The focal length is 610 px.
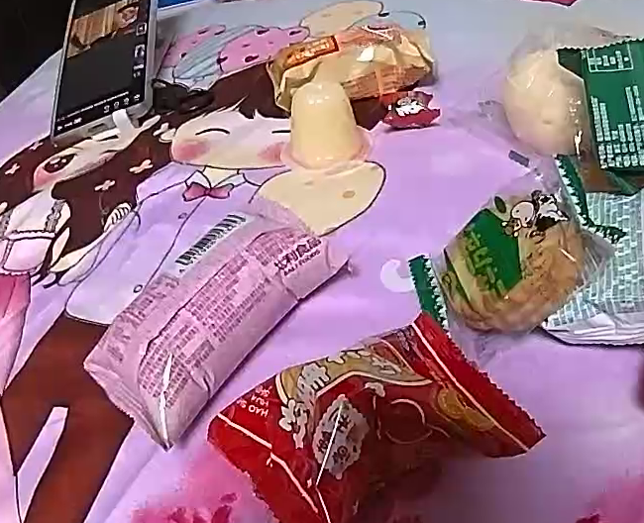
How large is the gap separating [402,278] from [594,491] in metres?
0.113

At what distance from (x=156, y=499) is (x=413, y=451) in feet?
0.308

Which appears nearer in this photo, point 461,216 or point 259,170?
point 461,216

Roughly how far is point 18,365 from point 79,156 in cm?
16.0

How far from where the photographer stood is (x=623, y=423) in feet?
0.582

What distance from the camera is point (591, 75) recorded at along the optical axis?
0.222 metres

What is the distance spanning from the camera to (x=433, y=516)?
0.560 ft

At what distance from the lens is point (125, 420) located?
8.79 inches

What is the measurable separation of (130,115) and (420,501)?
31.5 cm

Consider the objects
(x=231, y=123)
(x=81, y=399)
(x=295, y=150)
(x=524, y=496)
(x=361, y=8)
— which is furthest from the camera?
(x=361, y=8)

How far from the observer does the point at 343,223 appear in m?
0.268

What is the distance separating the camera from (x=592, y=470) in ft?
0.552

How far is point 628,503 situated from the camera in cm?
15.7

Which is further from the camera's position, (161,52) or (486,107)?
(161,52)

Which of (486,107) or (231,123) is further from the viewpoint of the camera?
(231,123)

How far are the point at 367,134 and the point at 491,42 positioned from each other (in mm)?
128

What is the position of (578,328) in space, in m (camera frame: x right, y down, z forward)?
(0.086, 0.021, 0.192)

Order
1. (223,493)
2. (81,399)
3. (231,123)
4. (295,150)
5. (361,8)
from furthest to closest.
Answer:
1. (361,8)
2. (231,123)
3. (295,150)
4. (81,399)
5. (223,493)

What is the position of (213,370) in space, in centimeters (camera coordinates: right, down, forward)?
(-3.9, 3.7, 21.0)

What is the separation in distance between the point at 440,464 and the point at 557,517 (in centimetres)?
4.1

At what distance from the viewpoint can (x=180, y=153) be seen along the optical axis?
0.336 m

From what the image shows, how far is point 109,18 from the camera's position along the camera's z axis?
0.429 meters

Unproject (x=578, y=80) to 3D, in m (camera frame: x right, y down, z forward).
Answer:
(0.113, -0.088, 0.256)
